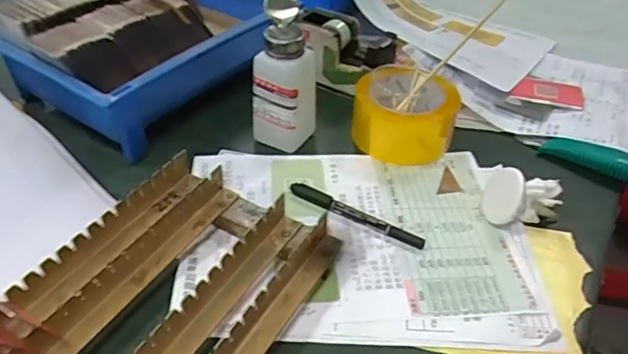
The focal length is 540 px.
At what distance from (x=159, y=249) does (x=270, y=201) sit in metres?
0.126

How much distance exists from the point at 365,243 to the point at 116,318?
0.215 metres

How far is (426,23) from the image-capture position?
0.756 m

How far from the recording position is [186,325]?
373 mm

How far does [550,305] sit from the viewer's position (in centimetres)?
42.9

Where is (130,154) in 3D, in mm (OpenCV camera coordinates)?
(-185, -22, 535)

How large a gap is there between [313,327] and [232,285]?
0.230 ft

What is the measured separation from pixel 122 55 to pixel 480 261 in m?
0.400

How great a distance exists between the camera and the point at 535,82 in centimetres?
66.1

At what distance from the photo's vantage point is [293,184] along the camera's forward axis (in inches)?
20.49

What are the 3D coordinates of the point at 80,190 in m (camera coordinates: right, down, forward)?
(-0.221, 0.013, 0.500)

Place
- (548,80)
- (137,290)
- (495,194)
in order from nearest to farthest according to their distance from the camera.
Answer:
(137,290) → (495,194) → (548,80)

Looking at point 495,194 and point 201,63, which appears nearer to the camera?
point 495,194

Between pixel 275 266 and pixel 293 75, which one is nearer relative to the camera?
pixel 275 266

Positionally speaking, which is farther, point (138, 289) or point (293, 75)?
point (293, 75)

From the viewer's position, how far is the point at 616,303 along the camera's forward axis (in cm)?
129.4

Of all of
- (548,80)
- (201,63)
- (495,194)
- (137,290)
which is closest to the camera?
(137,290)

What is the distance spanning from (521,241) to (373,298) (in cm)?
15.2

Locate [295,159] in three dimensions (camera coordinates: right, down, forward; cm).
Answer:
(-1.9, -1.8, 55.7)

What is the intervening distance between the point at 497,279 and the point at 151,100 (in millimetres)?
364

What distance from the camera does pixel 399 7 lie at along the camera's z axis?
0.771 meters

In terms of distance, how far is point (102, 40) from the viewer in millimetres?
526

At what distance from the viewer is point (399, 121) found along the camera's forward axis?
535mm
